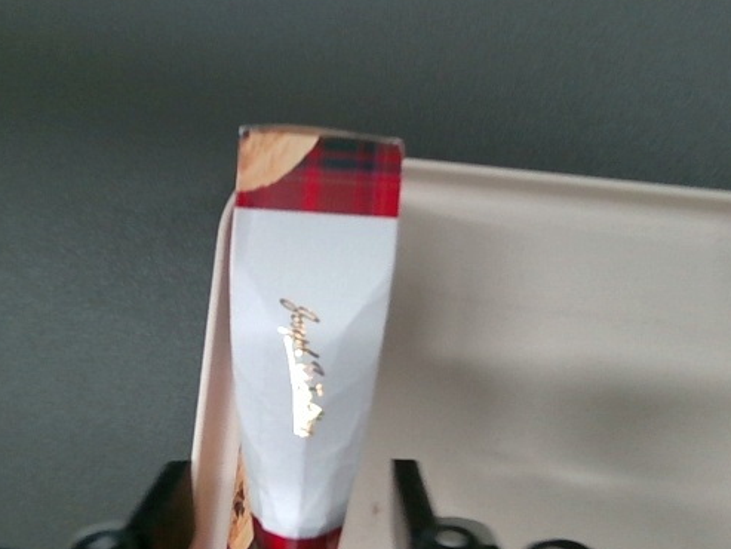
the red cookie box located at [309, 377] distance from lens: 12.2 cm
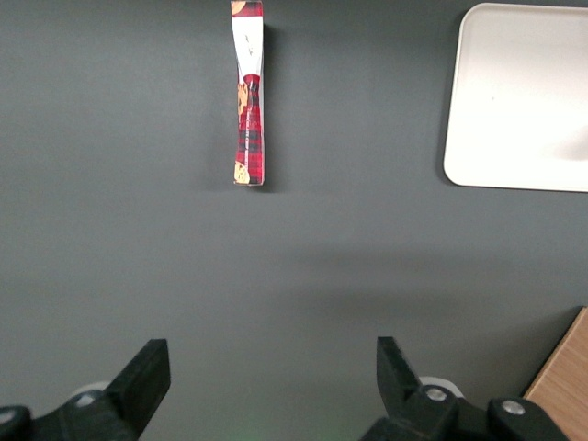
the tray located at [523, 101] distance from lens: 54.2 cm
